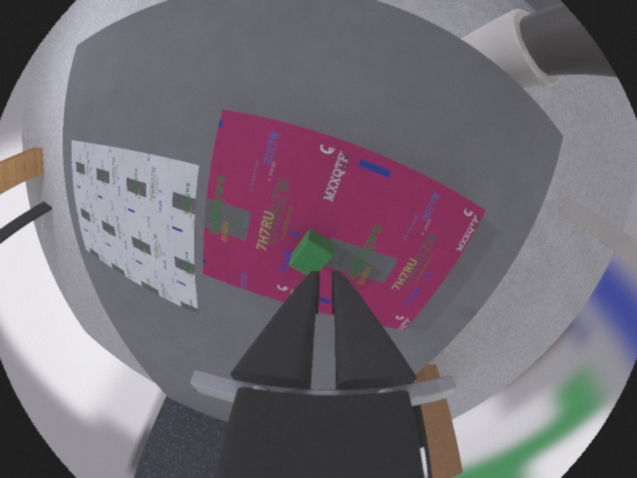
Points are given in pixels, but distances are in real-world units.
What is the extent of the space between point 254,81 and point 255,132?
0.050 meters

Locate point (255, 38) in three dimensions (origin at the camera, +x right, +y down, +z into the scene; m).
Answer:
(-0.051, -0.163, 0.111)

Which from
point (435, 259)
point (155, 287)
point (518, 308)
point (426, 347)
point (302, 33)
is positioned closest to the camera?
point (302, 33)

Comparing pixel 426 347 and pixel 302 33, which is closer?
pixel 302 33

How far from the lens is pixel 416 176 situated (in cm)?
14.0

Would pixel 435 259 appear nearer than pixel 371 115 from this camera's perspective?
No

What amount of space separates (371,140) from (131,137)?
24.8cm

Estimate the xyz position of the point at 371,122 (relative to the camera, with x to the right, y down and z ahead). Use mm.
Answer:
(41, -89, 143)

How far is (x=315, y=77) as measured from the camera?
128mm

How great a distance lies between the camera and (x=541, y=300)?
1.083 meters

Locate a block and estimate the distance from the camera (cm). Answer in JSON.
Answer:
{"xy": [312, 253], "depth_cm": 15.2}

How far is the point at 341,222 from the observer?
161 mm

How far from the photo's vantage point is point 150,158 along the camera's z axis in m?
0.160

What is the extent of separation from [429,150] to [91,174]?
1.375 ft

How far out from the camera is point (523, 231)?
170mm

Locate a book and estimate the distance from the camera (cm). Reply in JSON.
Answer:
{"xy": [333, 198], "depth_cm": 15.3}

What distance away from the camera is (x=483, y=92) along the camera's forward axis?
0.375ft

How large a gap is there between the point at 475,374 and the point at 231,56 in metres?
3.006

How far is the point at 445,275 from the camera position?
0.586 ft
